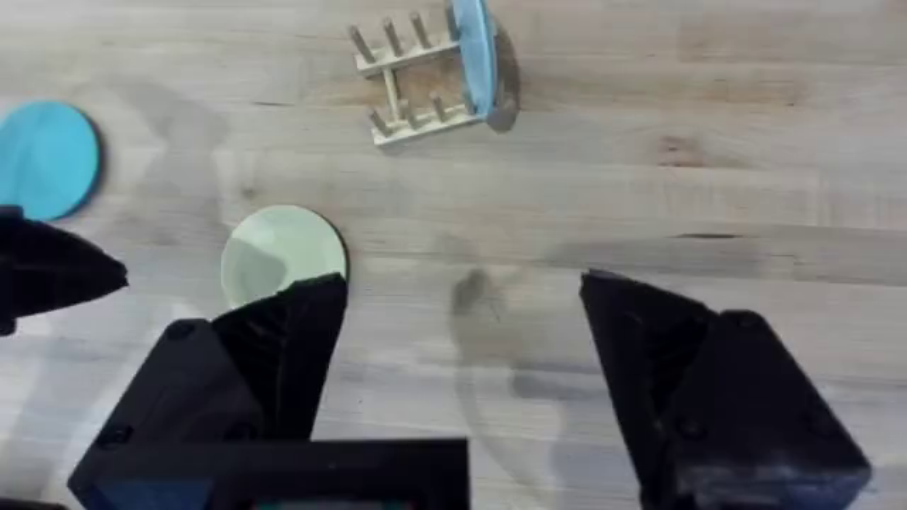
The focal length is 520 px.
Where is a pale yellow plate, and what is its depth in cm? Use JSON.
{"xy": [285, 245], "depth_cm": 46.8}
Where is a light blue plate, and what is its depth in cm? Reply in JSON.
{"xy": [48, 139], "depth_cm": 49.1}
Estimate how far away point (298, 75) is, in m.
0.477
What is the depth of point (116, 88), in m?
0.494
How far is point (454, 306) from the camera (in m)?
0.450
